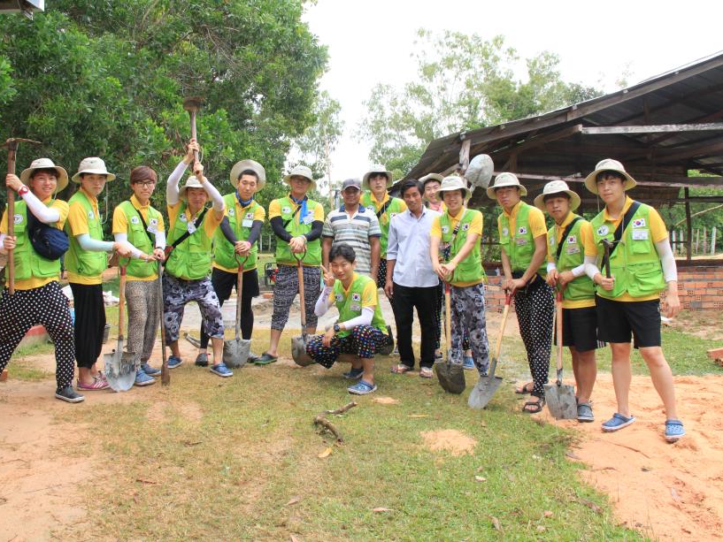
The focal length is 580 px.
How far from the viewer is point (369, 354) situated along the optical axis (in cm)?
487

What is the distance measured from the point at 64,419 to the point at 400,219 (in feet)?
10.8

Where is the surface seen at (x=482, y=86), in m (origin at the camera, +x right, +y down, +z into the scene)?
(6.91, -10.55, 32.94)

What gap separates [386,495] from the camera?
3.00 m

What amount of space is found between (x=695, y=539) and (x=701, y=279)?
29.3 feet

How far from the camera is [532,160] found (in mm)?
11999

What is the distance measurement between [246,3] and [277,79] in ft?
8.29

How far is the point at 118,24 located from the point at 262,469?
12.8 metres

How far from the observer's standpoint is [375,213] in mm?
6201

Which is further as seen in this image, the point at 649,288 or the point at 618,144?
the point at 618,144

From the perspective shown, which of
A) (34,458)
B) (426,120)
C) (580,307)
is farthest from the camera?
(426,120)

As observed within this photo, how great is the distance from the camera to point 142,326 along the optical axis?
4.91 metres

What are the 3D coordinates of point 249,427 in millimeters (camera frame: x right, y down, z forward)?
(-755, 1060, 3894)

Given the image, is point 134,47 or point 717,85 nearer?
point 717,85

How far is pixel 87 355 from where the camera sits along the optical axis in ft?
15.0

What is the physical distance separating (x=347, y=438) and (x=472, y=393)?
1.30m

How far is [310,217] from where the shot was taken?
5.74 meters

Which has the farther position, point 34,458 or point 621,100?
point 621,100

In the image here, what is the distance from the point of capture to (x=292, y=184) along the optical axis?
5783 mm

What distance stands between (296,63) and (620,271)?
45.7ft

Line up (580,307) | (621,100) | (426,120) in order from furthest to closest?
(426,120) > (621,100) > (580,307)

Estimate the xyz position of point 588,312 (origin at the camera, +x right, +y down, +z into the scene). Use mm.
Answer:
(1676, 307, 4264)

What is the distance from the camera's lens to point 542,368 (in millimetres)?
4641
